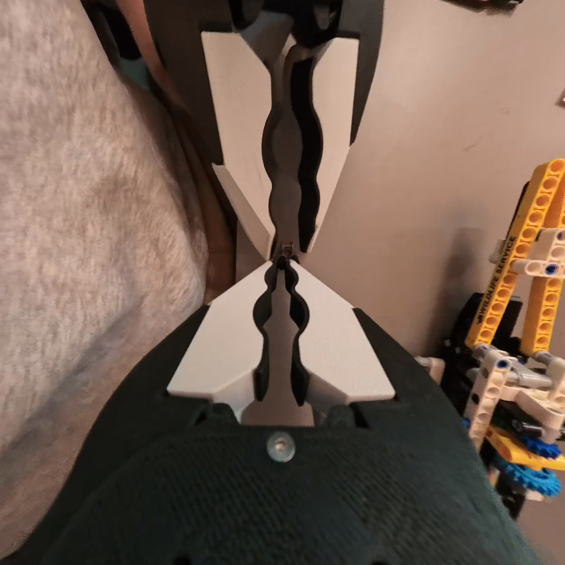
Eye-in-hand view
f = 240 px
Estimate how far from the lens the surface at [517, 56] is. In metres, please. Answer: About 0.146 m from the camera.
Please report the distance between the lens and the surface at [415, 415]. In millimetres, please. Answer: Close to 59 mm.
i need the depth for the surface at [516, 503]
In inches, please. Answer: Estimated at 5.3 in.
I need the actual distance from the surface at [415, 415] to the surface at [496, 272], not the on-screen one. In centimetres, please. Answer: Close to 11.5 cm.
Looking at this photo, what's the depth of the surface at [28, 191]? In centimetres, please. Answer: Close to 10.0 cm.
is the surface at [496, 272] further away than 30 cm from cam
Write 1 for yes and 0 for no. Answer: 0
